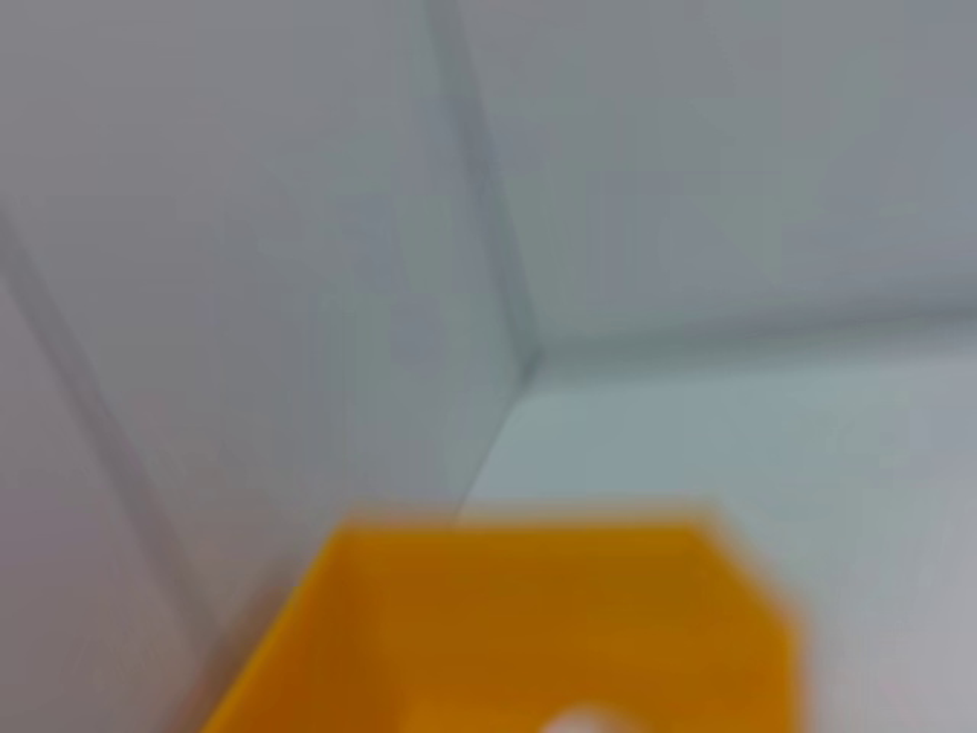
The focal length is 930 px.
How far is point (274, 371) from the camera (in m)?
0.472
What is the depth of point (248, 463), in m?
0.450
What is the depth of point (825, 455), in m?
0.606
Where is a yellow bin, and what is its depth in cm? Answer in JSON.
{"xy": [415, 629], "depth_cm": 45.5}
